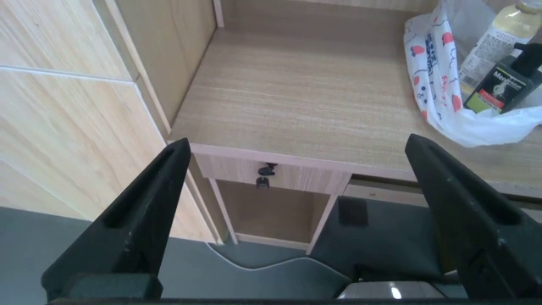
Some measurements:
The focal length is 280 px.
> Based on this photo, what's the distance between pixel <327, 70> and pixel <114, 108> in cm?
about 40.0 cm
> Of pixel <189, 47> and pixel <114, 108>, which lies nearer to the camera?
pixel <114, 108>
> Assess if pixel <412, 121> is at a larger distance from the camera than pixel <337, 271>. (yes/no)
no
